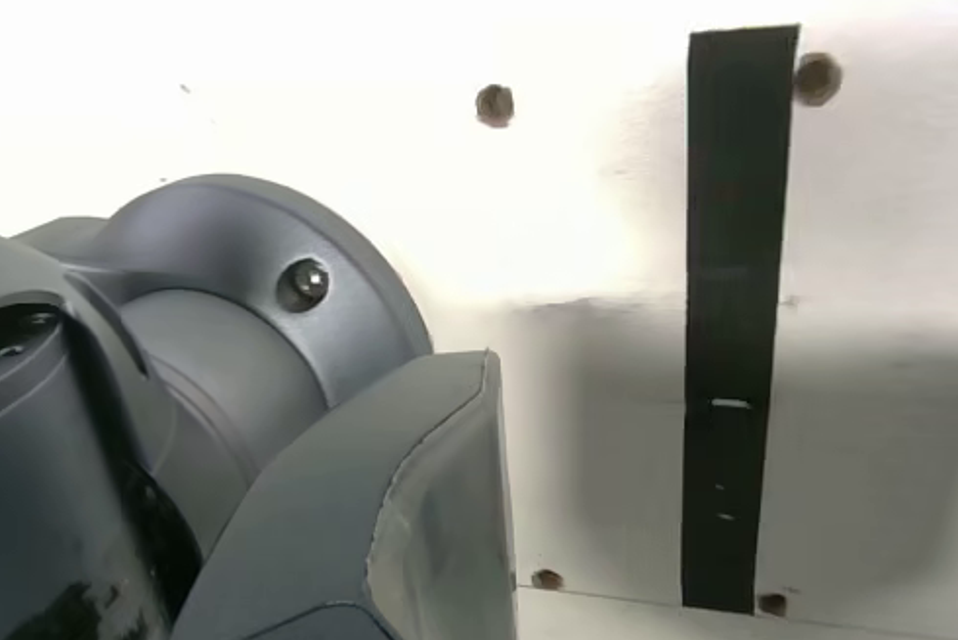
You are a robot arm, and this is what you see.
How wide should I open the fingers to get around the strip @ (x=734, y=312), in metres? Close to 0.019 m.
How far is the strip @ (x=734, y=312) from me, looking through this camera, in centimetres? The camera is 17.2 cm from the strip @ (x=734, y=312).
